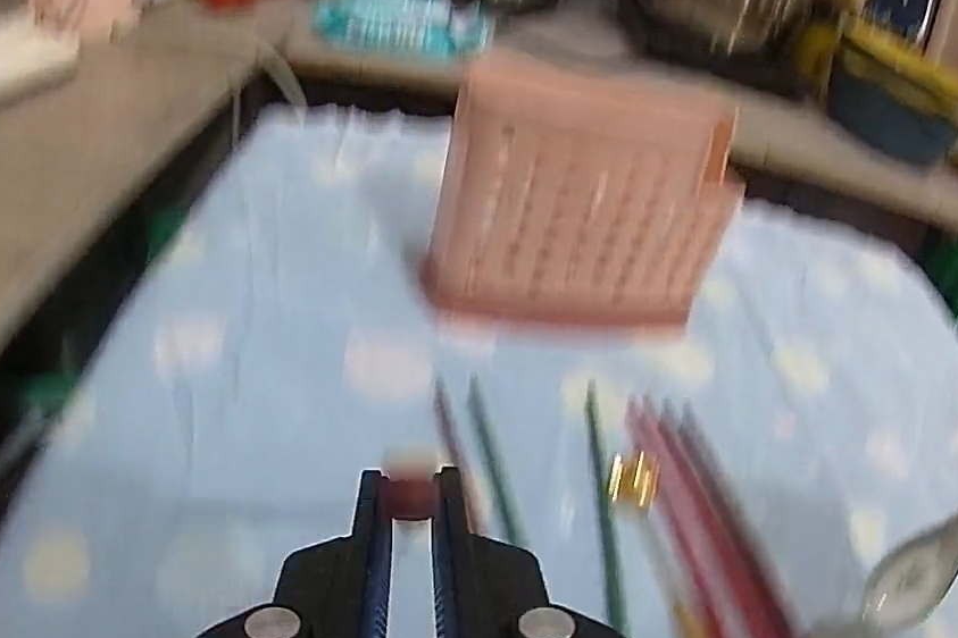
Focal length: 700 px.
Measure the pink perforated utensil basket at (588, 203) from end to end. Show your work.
Real span ~ 15.8 cm
Edges: (565, 323), (610, 78)
Span in pixels = sqrt((610 - 565)**2 + (323 - 78)**2) = 249 px
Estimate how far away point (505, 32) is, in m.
0.90
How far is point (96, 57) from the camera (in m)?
0.60
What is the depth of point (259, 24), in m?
0.72
